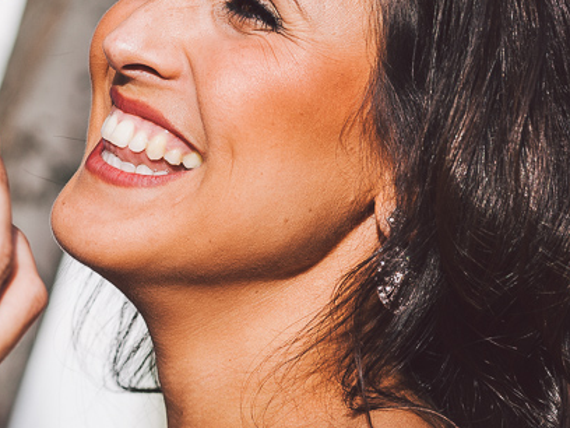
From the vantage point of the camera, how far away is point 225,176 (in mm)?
2033

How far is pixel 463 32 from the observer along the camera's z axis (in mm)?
2143

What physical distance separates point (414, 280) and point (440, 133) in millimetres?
291

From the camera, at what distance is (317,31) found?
206 centimetres

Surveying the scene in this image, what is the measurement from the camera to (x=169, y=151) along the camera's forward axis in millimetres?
2075

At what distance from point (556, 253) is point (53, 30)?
1731mm

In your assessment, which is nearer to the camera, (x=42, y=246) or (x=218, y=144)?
(x=218, y=144)

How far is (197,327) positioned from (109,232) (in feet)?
0.94

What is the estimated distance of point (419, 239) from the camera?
7.09ft

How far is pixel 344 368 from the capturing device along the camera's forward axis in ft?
7.06

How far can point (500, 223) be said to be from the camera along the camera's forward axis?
2.15 m

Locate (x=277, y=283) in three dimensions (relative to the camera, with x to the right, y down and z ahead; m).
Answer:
(-0.02, 0.14, 2.19)

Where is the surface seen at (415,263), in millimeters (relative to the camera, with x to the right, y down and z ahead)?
(252, 96, 2168)

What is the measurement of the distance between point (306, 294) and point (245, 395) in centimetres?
24

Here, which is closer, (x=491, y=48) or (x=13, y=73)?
(x=491, y=48)

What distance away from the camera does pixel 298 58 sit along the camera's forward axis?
6.72 ft

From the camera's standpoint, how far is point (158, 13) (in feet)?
6.94

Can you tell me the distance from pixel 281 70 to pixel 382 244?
0.42 metres

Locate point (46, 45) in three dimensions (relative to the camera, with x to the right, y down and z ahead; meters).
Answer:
(-0.72, -0.51, 3.24)

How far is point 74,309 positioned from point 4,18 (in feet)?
23.9

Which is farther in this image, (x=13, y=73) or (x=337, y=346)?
(x=13, y=73)
